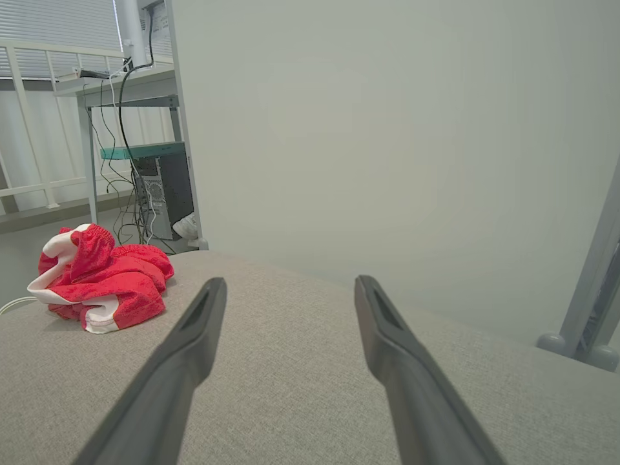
Q1. The dark computer tower at [167, 188] and point [243, 64]: which one is nearer to the camera?
A1. Point [243, 64].

Q2. Point [314, 157] and point [516, 64]: which one is nearer to the camera?
A2. Point [516, 64].

Q3. Point [434, 225] and point [86, 261]: which one is nearer to the camera?
A3. Point [86, 261].

Q4. Point [533, 245] and point [613, 177]: which one is nearer to the camera?
A4. Point [613, 177].

Q5. What distance is there between point [314, 157] and the dark computer tower at [167, 188]?
A5. Approx. 37.4 inches.

